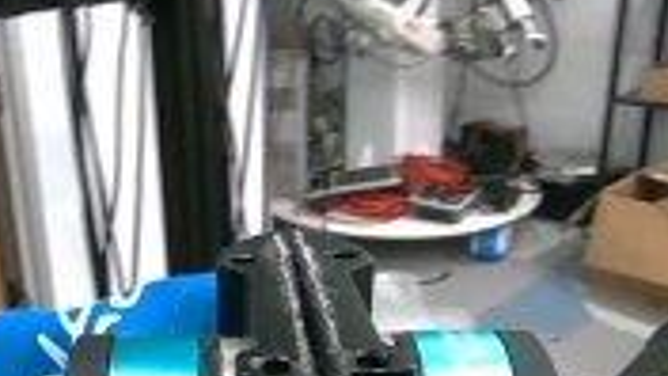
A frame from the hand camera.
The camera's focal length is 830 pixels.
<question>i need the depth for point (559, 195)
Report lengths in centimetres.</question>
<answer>Approximately 306.5 cm.</answer>
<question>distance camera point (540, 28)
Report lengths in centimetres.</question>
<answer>Approximately 298.1 cm.</answer>
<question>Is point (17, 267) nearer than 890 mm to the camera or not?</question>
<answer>No.</answer>
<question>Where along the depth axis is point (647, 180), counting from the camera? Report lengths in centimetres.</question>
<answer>Approximately 258.3 cm.</answer>
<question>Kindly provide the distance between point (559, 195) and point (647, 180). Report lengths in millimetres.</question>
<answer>Approximately 499 mm.</answer>
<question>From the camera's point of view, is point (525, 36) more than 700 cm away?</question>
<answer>No.</answer>
